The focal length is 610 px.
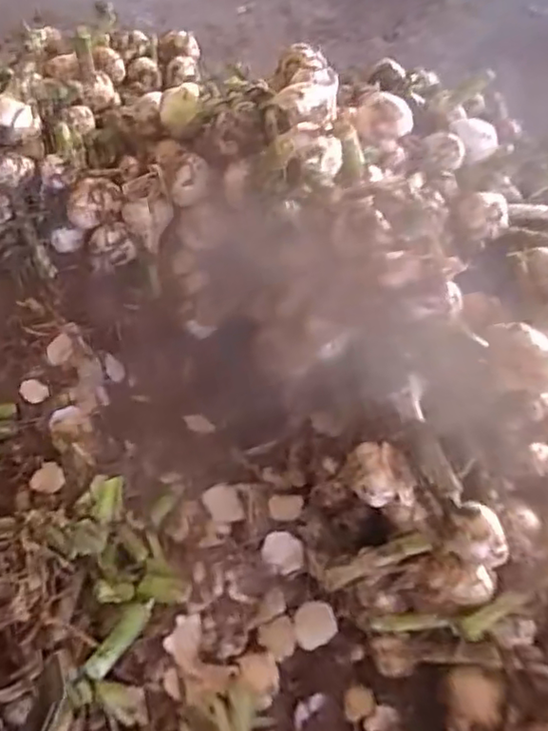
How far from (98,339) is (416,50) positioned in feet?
2.626

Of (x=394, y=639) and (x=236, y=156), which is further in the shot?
(x=236, y=156)

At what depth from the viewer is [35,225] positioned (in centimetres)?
63.2

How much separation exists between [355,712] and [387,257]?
0.351 m

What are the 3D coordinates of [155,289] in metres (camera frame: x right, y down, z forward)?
(-0.136, -0.089, 0.657)

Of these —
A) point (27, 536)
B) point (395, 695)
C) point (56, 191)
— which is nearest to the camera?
point (27, 536)

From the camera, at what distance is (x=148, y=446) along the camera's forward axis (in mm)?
587

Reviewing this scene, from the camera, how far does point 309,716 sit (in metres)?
0.537

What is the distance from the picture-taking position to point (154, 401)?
2.020 feet

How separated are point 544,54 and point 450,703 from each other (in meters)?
1.044

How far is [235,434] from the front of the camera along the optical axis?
0.615 m

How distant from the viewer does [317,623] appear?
54.2 cm

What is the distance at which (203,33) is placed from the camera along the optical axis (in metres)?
0.943

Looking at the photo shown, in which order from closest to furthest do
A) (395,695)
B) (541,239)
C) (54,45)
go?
(395,695) → (541,239) → (54,45)

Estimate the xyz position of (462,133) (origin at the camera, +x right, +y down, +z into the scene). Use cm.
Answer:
(22.5, -29.6, 77.4)

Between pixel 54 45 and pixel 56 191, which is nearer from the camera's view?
pixel 56 191

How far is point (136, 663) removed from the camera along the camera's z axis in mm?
502

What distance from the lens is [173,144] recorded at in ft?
2.309

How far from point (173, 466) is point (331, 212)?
0.901 feet

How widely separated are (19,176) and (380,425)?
1.445 feet

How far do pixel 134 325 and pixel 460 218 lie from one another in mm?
371

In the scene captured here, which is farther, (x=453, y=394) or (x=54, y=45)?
(x=54, y=45)

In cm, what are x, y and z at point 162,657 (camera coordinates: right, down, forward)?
(-9.5, 22.2, 51.5)
